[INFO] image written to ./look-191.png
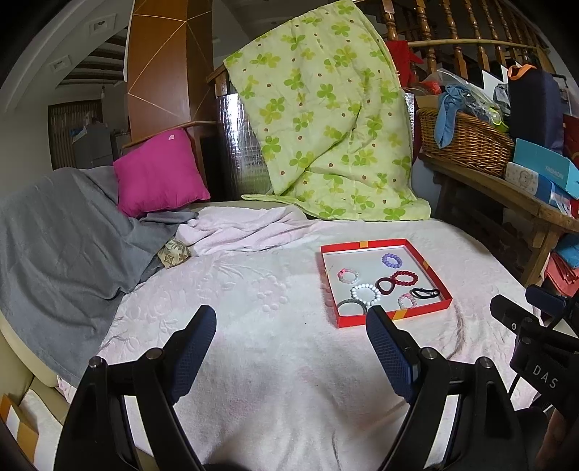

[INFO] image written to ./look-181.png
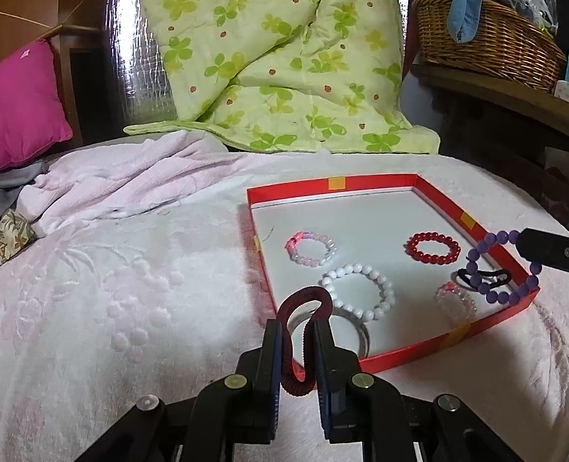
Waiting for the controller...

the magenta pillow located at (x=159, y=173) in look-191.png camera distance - 0.731 m
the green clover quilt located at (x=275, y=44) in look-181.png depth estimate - 0.711 m
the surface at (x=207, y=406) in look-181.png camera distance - 0.065 m
